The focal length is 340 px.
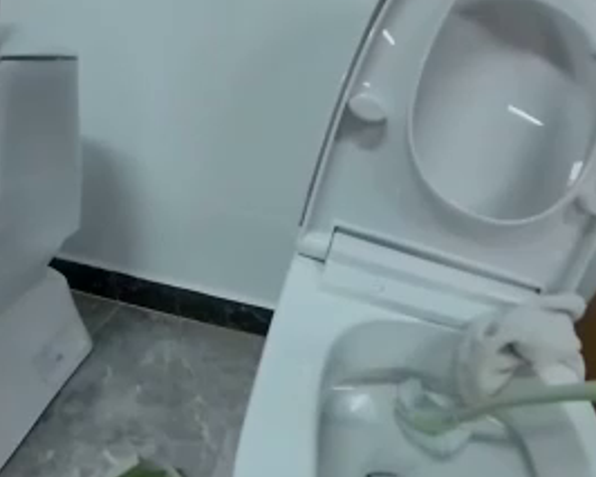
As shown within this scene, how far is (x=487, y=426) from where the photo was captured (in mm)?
350

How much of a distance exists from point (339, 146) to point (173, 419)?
1.959ft

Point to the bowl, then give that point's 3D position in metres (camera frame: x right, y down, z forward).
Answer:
(364,424), at (0.075, 0.239, 0.389)

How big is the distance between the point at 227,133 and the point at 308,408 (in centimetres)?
58.4

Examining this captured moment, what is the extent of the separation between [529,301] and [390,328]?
0.179 metres

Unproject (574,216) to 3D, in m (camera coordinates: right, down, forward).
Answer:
(0.344, -0.047, 0.343)

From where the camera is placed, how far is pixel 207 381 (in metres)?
0.726

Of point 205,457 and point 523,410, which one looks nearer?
point 523,410

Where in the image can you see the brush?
(460, 417)

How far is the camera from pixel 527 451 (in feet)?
0.893

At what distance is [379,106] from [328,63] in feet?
1.016

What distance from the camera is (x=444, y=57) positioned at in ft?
1.239

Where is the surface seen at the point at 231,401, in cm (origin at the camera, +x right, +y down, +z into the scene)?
(-15.5, 33.5, 68.5)

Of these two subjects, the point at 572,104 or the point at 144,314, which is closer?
the point at 572,104

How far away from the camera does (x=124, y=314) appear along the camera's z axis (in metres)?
0.886

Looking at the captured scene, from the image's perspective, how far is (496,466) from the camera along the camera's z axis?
309mm

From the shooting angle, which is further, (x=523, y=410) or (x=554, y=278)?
(x=554, y=278)

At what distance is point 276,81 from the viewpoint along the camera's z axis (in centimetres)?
63.8

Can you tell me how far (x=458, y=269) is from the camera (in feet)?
1.303
